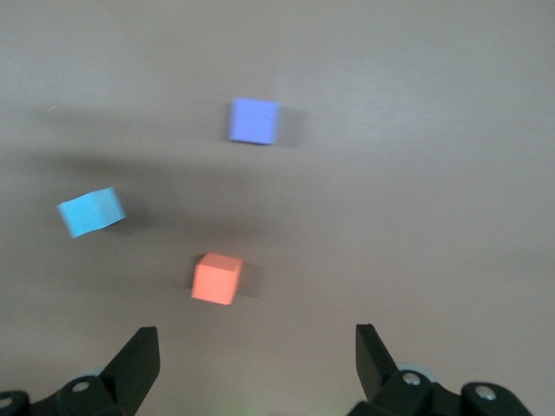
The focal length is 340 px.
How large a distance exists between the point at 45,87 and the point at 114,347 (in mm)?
491

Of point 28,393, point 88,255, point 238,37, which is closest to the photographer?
point 238,37

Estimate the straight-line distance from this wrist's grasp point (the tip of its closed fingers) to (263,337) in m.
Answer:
0.497

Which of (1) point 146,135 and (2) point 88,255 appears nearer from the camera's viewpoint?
(1) point 146,135

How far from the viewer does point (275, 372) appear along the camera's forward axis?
0.641m

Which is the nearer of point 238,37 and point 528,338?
point 238,37

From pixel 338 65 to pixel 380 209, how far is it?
239 mm

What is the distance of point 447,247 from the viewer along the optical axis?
56.5 cm

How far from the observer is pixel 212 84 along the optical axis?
53.5 centimetres

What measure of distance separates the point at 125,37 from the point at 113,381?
1.853ft

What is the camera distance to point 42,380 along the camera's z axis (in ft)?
2.245

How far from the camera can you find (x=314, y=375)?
2.088 ft

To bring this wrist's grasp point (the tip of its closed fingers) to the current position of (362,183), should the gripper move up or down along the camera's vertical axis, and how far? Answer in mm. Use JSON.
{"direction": "up", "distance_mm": 103}

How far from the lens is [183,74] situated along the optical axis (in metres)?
0.535

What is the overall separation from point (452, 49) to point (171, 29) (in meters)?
0.431

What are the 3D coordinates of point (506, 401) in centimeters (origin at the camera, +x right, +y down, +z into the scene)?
(6.2, 5.3, 9.1)

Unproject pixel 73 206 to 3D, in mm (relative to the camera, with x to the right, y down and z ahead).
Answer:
(-327, -4, 528)

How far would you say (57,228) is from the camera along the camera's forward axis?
60.9 centimetres

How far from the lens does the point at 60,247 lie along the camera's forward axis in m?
0.617

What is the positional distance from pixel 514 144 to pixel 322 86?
1.035 feet

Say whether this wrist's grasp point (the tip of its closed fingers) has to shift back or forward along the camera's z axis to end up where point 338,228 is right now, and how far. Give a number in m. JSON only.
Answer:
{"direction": "forward", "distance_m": 0.407}

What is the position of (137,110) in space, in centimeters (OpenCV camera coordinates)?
(-23.6, -16.4, 55.3)

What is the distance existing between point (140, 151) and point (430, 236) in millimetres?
510

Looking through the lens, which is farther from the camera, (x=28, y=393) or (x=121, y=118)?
(x=28, y=393)

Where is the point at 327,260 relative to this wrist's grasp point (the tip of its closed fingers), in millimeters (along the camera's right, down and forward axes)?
(94, 29, 421)

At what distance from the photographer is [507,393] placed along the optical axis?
0.095 metres

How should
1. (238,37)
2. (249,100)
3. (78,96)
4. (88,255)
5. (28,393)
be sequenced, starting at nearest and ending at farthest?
1. (249,100)
2. (238,37)
3. (78,96)
4. (88,255)
5. (28,393)
